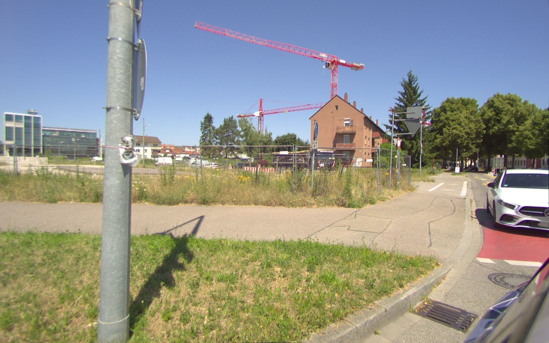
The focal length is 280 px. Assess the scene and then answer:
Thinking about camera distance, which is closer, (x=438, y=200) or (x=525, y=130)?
(x=438, y=200)

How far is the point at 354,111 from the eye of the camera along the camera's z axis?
48253mm

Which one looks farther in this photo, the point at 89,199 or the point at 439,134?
the point at 439,134

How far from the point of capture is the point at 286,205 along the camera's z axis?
9174 millimetres

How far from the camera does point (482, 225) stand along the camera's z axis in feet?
23.7

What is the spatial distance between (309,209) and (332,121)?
143ft

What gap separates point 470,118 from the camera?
199 feet

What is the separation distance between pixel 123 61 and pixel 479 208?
39.1ft

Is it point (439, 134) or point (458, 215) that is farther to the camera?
point (439, 134)

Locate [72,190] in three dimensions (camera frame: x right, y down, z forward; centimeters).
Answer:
(-680, 74, 975)

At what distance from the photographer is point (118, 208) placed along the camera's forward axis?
8447mm

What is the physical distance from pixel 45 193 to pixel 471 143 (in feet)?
228

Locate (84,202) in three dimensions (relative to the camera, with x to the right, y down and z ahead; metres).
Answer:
(-6.16, 1.10, 9.39)

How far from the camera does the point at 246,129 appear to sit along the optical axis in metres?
69.2

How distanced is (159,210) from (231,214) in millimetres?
2147

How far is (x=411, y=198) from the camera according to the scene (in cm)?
1148

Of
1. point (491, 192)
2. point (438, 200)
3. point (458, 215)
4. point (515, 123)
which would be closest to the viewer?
point (458, 215)

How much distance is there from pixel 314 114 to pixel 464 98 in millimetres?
44660

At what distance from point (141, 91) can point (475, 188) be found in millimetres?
22863

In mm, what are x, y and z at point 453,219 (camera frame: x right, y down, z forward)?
(5039, 1365, 7842)

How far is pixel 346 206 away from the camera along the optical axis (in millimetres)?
9216

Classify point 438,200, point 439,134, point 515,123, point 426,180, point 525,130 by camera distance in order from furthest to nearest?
point 439,134
point 515,123
point 525,130
point 426,180
point 438,200

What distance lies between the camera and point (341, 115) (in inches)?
1939
